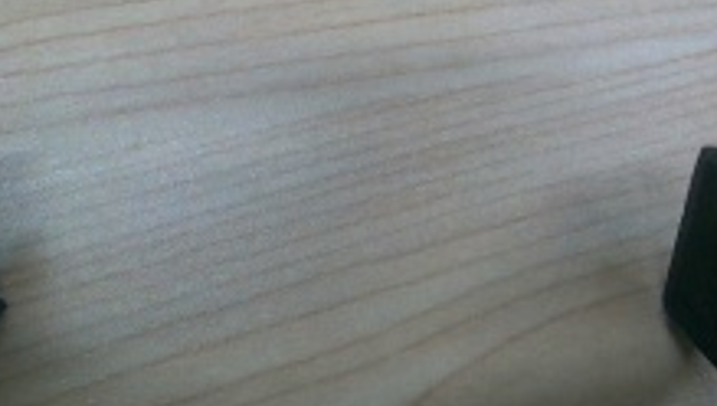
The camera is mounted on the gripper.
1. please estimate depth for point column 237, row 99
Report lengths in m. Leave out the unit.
0.107
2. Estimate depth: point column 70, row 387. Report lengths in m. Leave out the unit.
0.091
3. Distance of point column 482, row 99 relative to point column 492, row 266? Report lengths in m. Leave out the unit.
0.026
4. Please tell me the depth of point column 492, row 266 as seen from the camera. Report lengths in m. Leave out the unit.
0.103
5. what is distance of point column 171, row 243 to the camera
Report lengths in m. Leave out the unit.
0.098
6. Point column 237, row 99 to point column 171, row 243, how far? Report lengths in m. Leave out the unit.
0.024
